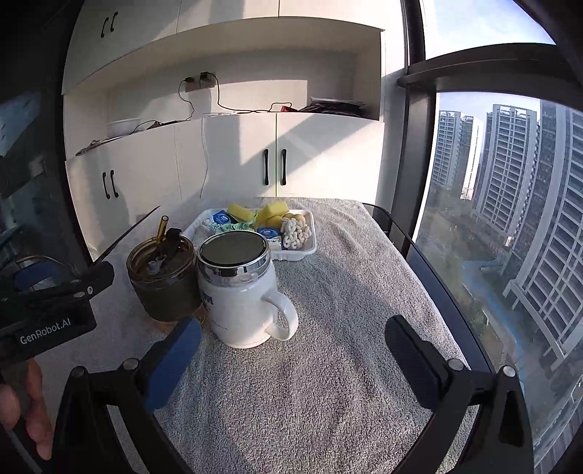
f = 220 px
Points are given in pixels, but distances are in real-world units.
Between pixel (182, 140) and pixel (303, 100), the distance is twenty-five inches.
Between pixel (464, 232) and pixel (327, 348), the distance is twenty-nine inches.
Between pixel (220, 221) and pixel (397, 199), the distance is twenty-five inches.
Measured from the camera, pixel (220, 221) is eighteen inches away.
